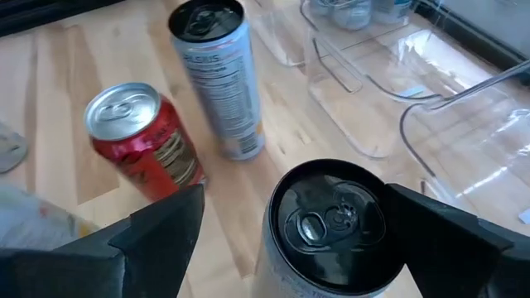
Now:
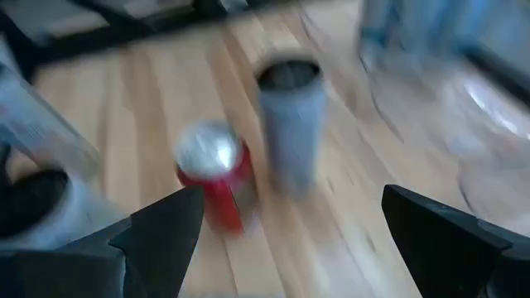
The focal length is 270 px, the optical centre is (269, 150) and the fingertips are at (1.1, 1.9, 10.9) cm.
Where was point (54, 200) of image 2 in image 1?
out of view
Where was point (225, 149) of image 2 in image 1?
[140, 107]
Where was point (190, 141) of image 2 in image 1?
[100, 103]
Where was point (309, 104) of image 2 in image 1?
[235, 50]
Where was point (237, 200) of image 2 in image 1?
[166, 164]
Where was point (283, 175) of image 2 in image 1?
[228, 143]
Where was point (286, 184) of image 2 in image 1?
[232, 151]
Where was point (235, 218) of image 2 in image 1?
[168, 183]
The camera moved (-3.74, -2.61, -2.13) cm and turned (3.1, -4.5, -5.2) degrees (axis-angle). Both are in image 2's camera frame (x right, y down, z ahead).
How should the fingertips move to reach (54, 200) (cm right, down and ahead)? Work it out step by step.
Same point in image 1: out of view, so can't triangulate
Depth ≈ 17.2 cm
Right of the camera ≈ -13.9 cm
Down from the camera ≈ 3.2 cm
From the fingertips = (right, down, depth) - fingertips = (-13.9, 3.2, 17.2) - (1.1, 1.9, 10.9) = (-15.0, 1.3, 6.3) cm
Between the fingers? no
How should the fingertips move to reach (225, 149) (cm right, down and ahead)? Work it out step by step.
Same point in image 1: (140, 107)
Lens distortion: small
Corrected for the turn = (140, 107) rotated by (-3.1, 4.5, 5.2) degrees = (170, 113)
Parallax in x = 170 - 225 = -55 px
Pixels from centre = 170 - 269 = -99 px
Depth = (focal length · move right - pixels from centre · move ahead) / parallax = (270 · (-3.74) - (-99) · (-2.13)) / (-55) = (-1009.8 - 210.87) / (-55) = -1220.67 / (-55) = 22.2 cm
Right of the camera = (x - centre x) · depth / focal length = (225 - 269) · 22.2 / 270 = -3.6 cm
Down from the camera = (y - centre y) · depth / focal length = (149 - 150) · 22.2 / 270 = -0.1 cm
From the fingertips = (right, down, depth) - fingertips = (-3.6, -0.1, 22.2) - (1.1, 1.9, 10.9) = (-4.7, -2.0, 11.3) cm
Between the fingers? no
